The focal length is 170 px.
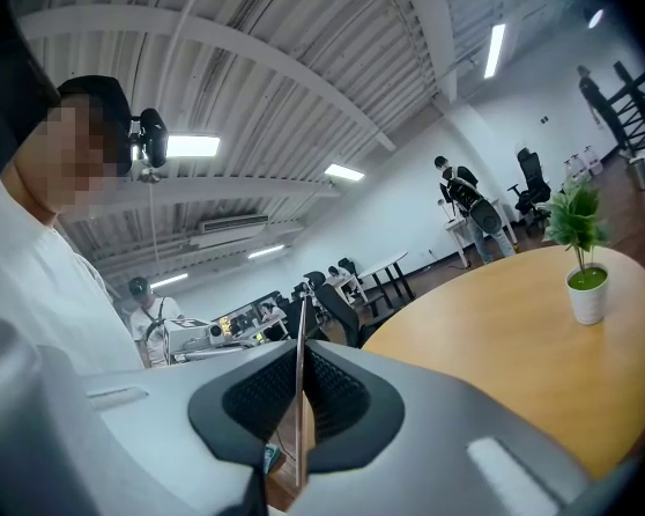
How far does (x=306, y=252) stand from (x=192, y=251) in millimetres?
3536

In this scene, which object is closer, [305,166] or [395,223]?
[305,166]

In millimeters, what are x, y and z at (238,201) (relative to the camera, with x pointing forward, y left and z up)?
(3092, 1623, 1106)

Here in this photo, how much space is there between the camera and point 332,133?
268.6 centimetres

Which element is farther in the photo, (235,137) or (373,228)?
(373,228)

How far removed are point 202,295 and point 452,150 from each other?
7.054 metres

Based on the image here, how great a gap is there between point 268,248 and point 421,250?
160.94 inches

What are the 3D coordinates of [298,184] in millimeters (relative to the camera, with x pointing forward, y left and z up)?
(3481, 482, 1546)

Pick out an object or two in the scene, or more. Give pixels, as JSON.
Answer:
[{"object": "card stand", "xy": [298, 393]}]

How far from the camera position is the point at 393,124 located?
3156 millimetres

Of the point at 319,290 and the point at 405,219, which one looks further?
the point at 405,219

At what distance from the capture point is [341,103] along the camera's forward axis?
5.798 ft

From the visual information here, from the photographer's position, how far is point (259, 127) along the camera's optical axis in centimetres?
184.4

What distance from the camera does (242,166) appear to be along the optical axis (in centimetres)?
230.0

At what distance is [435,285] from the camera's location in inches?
109.53

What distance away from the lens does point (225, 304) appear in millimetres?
4562

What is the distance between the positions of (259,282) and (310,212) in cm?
276.3

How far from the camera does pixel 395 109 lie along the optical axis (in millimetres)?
2697
